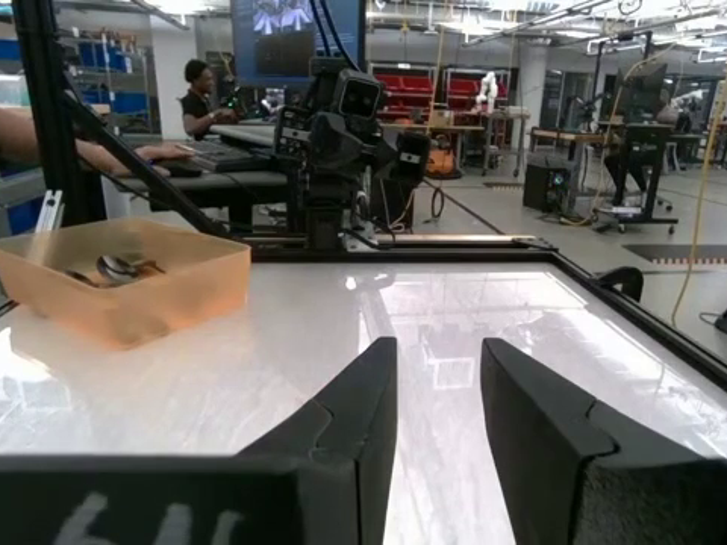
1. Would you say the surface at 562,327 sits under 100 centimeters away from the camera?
Yes
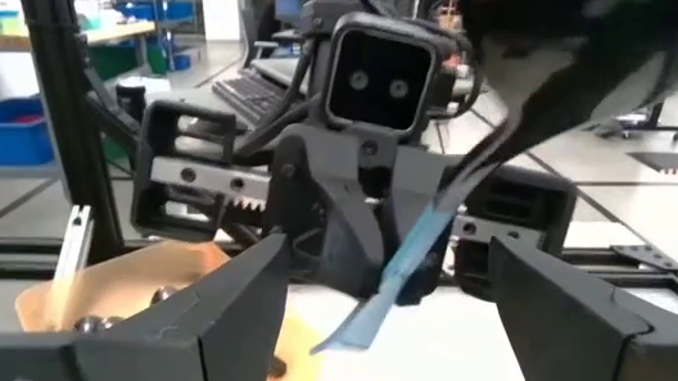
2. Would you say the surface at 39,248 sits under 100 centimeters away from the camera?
Yes
